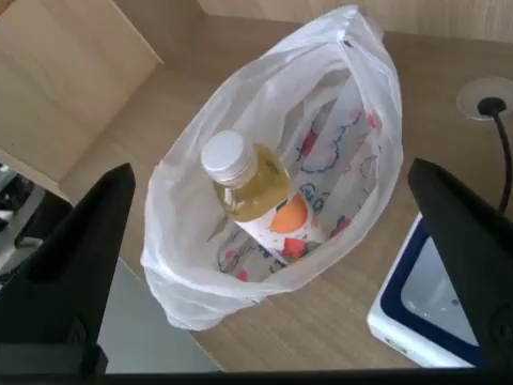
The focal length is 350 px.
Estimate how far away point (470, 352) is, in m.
0.23
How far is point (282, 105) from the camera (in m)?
0.45
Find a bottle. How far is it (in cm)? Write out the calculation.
Position in the image: (262, 201)
Opposite edges: (229, 216), (288, 175)
Size in pixels = √((288 − 229)² + (216 − 175)²) = 72 px
Physical size ≈ 5.7 cm
Depth = focal length × physical size / size in pixels = 350 × 5.7 / 72 = 27.7 cm
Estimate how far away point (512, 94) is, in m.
0.36
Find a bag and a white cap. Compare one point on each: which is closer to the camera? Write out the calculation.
Bag: pixel (310, 101), depth ≈ 46.5 cm
White cap: pixel (227, 156), depth ≈ 24.8 cm
Comparison: 24.8 < 46.5
Closer: white cap
